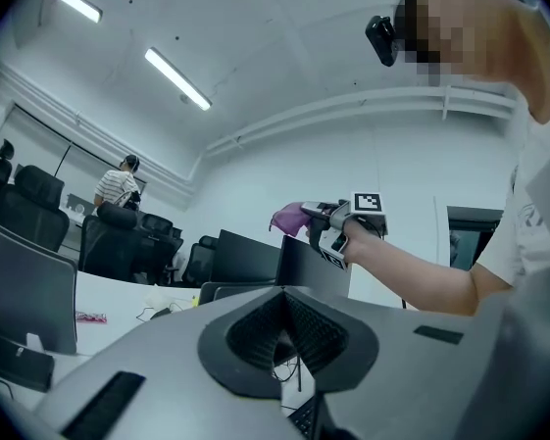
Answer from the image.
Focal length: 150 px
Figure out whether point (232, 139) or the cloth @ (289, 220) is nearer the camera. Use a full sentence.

Out of the cloth @ (289, 220) and point (232, 139), closest to the camera is the cloth @ (289, 220).

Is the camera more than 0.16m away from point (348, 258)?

Yes.

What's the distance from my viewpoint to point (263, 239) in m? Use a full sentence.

From where the picture was taken, point (263, 239) is about 1.82m away.

